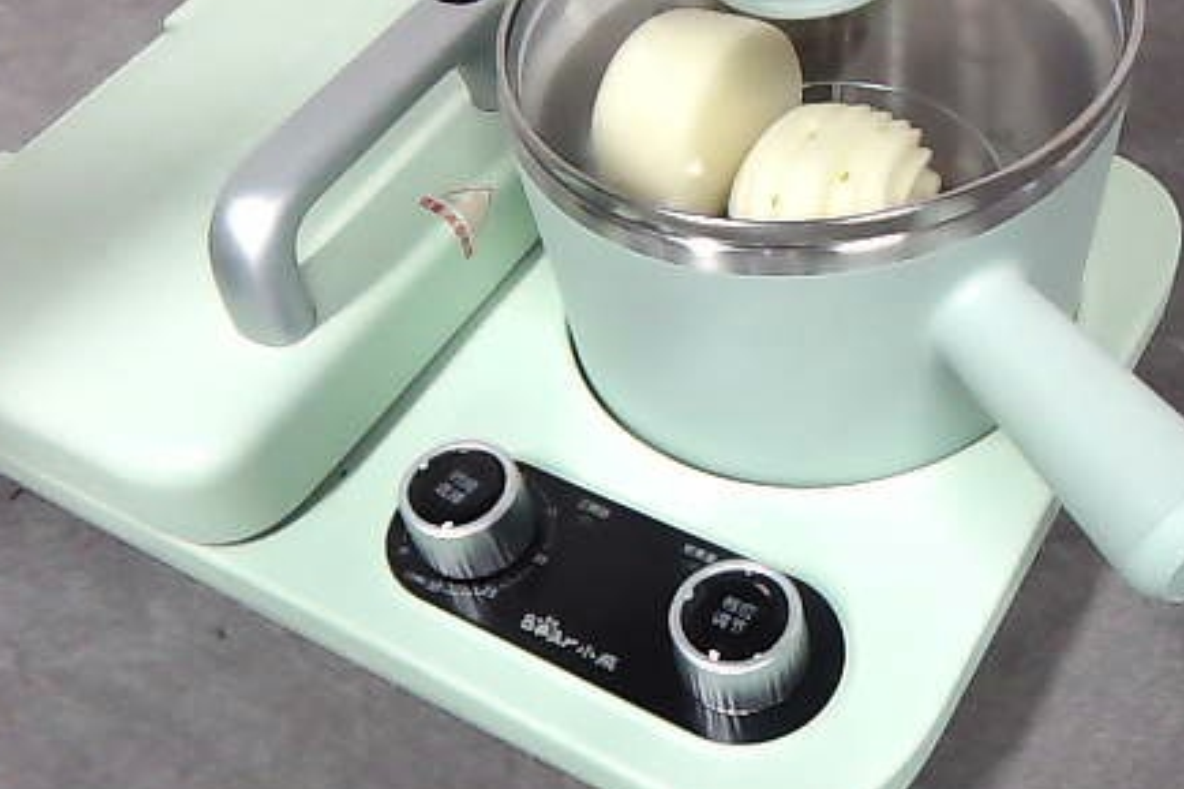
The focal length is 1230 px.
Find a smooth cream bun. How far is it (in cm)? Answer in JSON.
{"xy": [694, 110], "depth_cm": 32.1}
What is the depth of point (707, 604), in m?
0.297
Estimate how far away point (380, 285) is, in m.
0.353
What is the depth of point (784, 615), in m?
0.292
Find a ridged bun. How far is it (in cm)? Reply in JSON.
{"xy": [836, 162], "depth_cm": 30.6}
